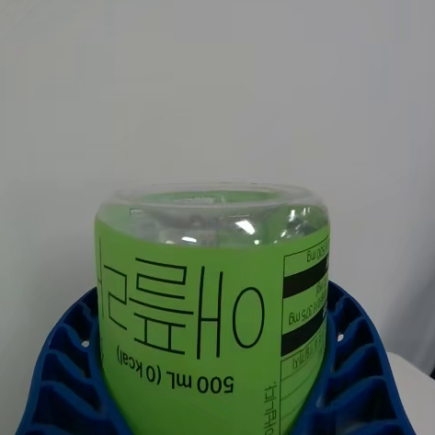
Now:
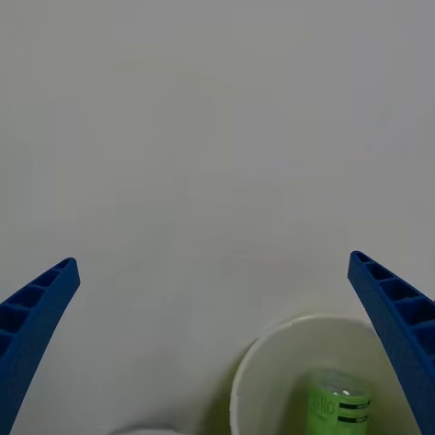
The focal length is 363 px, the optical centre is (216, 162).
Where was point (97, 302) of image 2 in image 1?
out of view
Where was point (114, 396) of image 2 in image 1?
out of view
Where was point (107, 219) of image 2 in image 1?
out of view
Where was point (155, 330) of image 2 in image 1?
out of view
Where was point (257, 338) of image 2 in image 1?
out of view
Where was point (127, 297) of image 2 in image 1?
out of view
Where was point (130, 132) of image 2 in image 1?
out of view
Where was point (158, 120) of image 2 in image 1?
out of view
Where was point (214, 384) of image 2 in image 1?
out of view
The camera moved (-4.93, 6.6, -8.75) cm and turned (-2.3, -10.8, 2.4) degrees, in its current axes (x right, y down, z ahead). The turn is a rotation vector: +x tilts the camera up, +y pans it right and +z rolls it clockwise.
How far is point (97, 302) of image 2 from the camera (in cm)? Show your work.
Same point in image 1: out of view, so can't triangulate
Depth by eye ≈ 28.7 cm
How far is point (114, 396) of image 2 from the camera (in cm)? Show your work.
Same point in image 1: out of view, so can't triangulate
Depth by eye ≈ 31.3 cm
